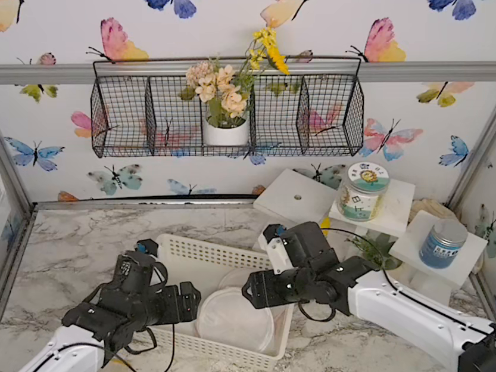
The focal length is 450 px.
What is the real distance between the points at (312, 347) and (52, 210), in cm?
78.9
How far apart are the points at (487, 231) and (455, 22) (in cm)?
50.9
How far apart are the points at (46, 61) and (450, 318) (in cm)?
91.1
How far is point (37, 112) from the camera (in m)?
1.05
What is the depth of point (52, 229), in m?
1.18
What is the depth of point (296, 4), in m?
0.89
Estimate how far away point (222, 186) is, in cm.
126.0
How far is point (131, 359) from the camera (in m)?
0.95
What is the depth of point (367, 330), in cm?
99.5
